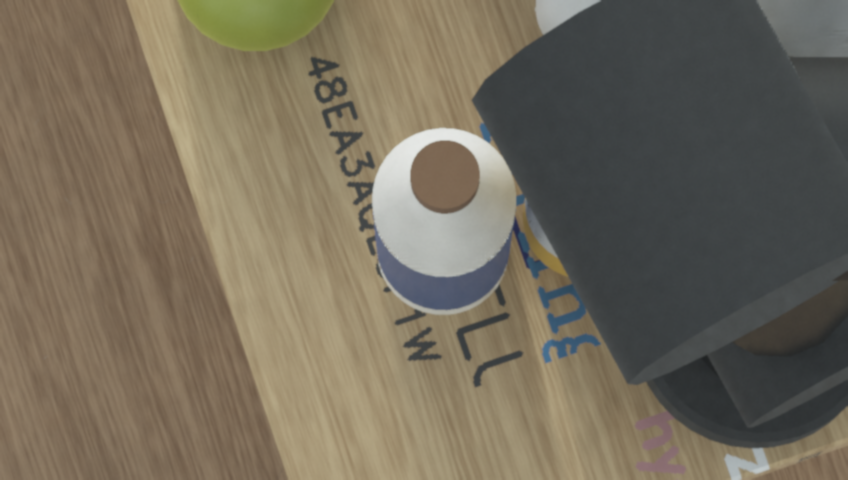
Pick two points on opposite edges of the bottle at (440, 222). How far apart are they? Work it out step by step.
Actual span ≈ 6.2 cm
Edge pixels: (374, 222), (513, 222)
Apparent span = 513 - 374 = 139 px
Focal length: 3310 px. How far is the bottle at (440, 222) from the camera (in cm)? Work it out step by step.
Depth = focal length × actual span / apparent span = 3310 × 6.2 / 139 = 147.6 cm
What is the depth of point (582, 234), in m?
0.95
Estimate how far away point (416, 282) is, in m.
1.52
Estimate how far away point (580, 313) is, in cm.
160.1
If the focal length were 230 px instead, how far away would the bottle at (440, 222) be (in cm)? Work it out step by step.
Depth = focal length × actual span / apparent span = 230 × 6.2 / 139 = 10.3 cm
